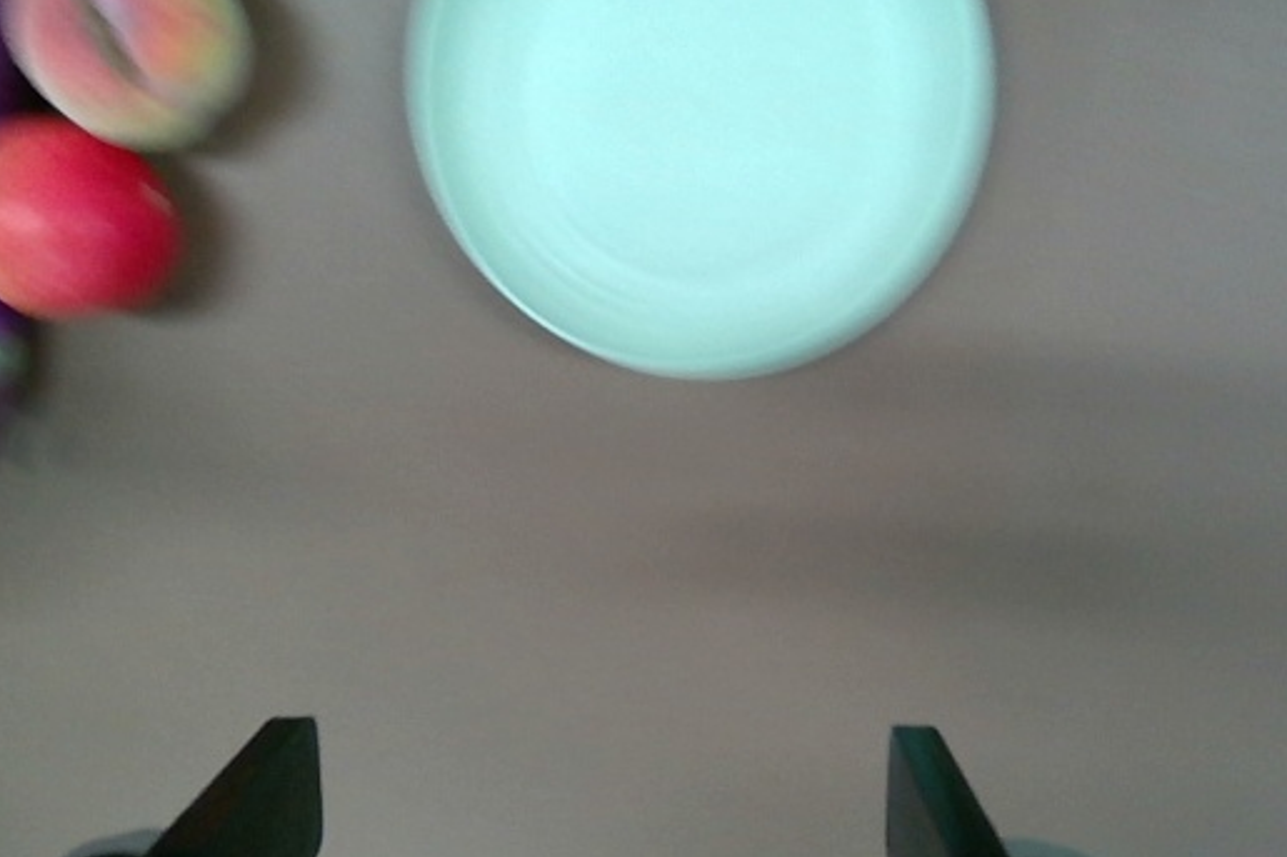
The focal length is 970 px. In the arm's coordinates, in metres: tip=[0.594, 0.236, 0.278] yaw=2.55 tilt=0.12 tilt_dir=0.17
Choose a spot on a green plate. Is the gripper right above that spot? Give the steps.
Green plate: at (700, 73)
Going straight down, the gripper lands at: (699, 403)
Offset right in the picture ≈ 0.002 m
Offset up in the picture ≈ 0.141 m
Picture right, in the arm's axes = (cos(yaw), sin(yaw)) = (cos(2.55), sin(2.55)) = (-0.830, 0.558)
Picture up, in the arm's axes = (-sin(yaw), cos(yaw)) = (-0.558, -0.830)
Move = offset right * picture right + offset up * picture up = 0.002 * (-0.830, 0.558) + 0.141 * (-0.558, -0.830) = (-0.080, -0.116) m
Target = tip + move = (0.594, 0.236) + (-0.080, -0.116) = (0.514, 0.120) m
Length of the move = sqrt((-0.080)^2 + (-0.116)^2) = 0.141 m
Lined up (within 0.02 m)? 0.141 >= 0.02, so no
